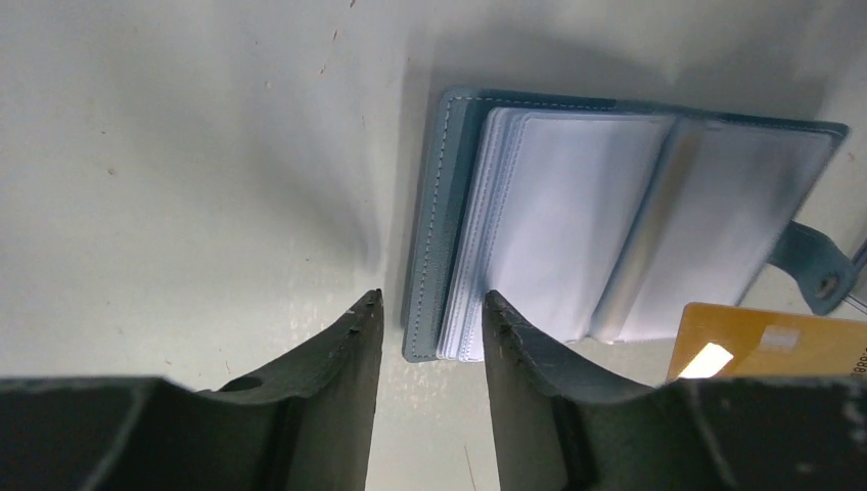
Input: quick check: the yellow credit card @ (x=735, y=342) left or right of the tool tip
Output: Easy: right.
